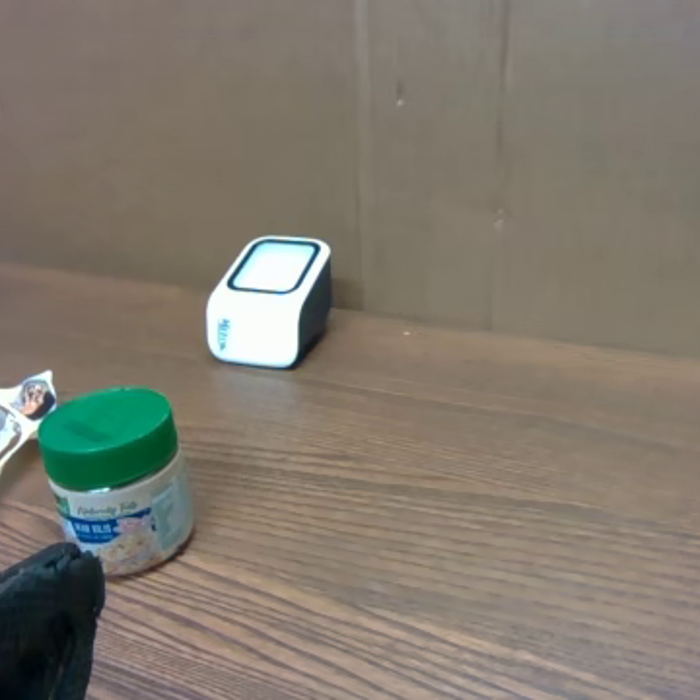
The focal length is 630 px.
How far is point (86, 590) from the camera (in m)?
0.091
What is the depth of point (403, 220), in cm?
64.9
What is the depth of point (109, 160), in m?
0.774
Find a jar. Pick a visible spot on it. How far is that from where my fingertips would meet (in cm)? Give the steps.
Where the fingertips would meet: pixel (422, 579), depth: about 9.5 cm
Jar: pixel (115, 467), depth: about 31.0 cm
Ahead = object depth - fingertip depth = 31.0 - 9.5 = 21.5 cm
Right of the fingertips: about -15.2 cm
Down from the fingertips: about 2.5 cm
Straight-line distance = sqrt(ahead^2 + right^2 + down^2) = sqrt(21.5^2 + (-15.2)^2 + 2.5^2) = 26.4 cm
